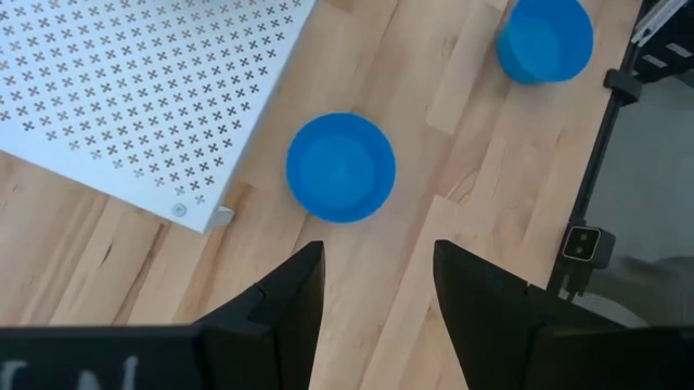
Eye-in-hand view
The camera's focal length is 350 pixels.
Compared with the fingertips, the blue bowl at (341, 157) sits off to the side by 22 mm left.
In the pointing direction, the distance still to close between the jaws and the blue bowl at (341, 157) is 318 mm.
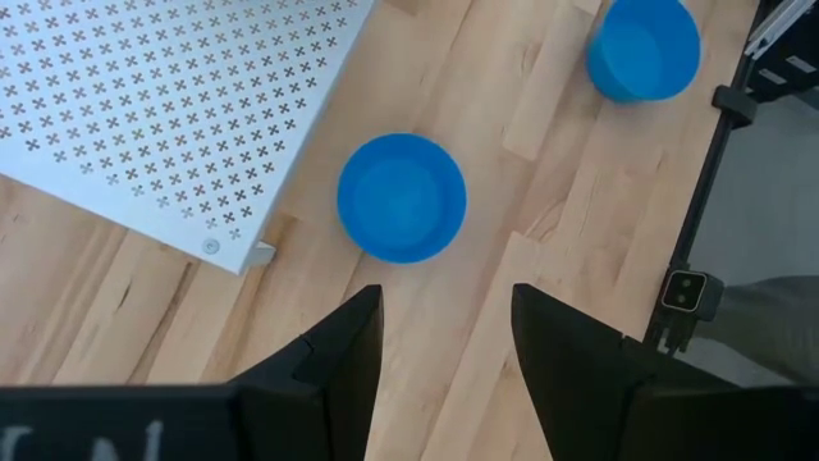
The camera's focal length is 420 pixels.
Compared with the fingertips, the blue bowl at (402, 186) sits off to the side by 22 mm left.
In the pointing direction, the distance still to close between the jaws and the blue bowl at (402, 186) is 318 mm.
